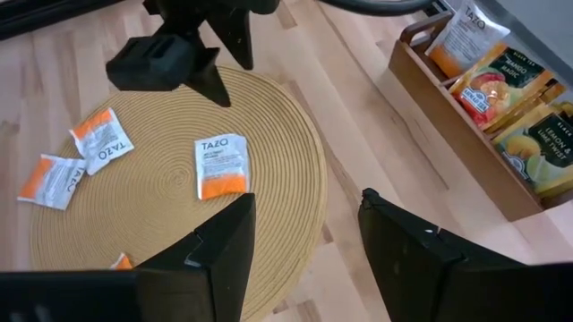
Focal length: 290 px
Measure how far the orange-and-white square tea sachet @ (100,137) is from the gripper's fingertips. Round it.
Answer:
Approximately 15 in.
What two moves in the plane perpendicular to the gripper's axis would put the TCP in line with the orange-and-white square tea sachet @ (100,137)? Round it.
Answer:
10 in left; 2 in down.
